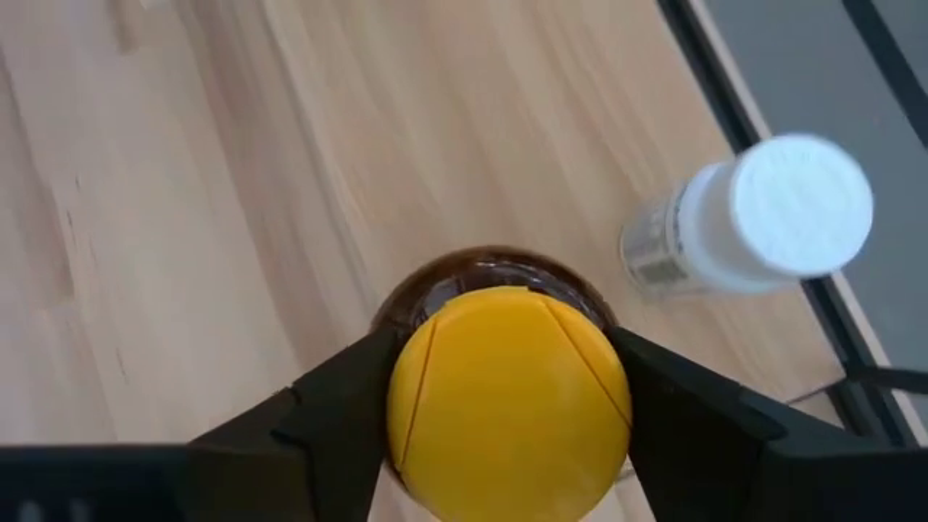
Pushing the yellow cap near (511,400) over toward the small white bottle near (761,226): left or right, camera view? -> right
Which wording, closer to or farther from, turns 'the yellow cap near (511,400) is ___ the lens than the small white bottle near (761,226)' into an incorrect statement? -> farther from
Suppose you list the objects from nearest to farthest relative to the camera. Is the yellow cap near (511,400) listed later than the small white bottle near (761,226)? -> no
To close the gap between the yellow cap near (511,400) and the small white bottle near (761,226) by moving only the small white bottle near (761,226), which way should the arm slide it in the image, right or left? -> left
